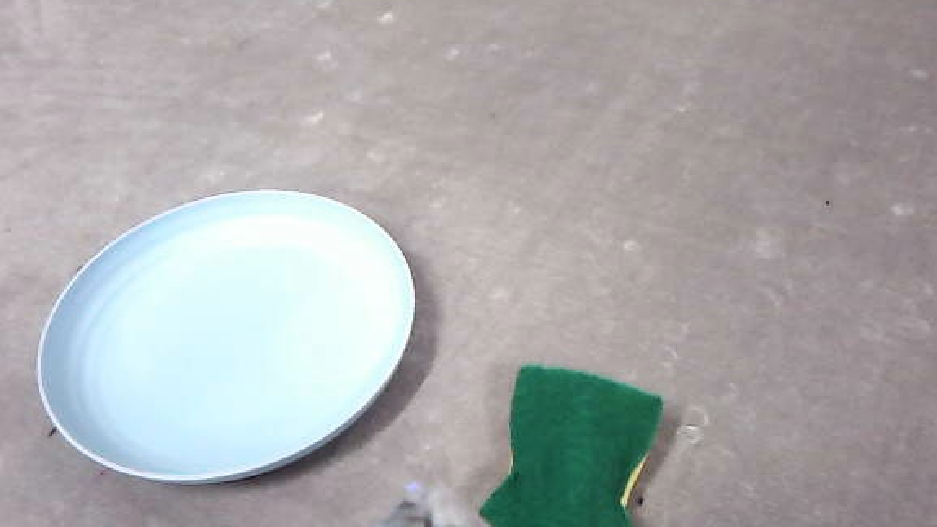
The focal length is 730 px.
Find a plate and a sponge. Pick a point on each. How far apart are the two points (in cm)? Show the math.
Plate: pixel (227, 332), depth ≈ 41.4 cm
Sponge: pixel (580, 480), depth ≈ 30.7 cm
Gap across the image ≈ 18.9 cm
Depth gap = 41.4 - 30.7 = 10.7 cm
Total distance = √(gap across the image² + depth gap²) = √(18.9² + 10.7²) = 21.7 cm
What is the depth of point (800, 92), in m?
0.51
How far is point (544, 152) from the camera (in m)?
0.49
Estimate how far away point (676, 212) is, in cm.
44.6
